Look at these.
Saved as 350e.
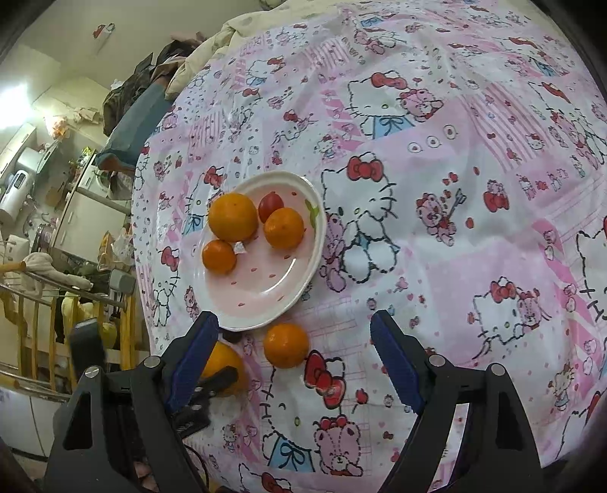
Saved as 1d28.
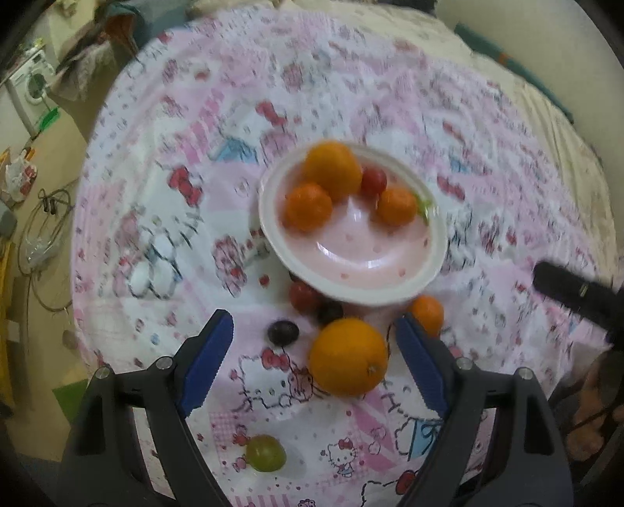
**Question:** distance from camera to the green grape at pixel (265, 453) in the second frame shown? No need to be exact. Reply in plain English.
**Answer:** Somewhere near 5 inches.

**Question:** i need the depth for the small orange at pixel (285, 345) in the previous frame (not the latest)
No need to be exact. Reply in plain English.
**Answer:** The depth is 7 inches.

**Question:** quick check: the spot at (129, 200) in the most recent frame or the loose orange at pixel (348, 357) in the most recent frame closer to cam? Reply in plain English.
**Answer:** The loose orange at pixel (348, 357) in the most recent frame is the nearer one.

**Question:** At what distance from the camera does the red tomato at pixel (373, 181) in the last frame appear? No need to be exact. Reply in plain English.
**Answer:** It's about 10 inches away.

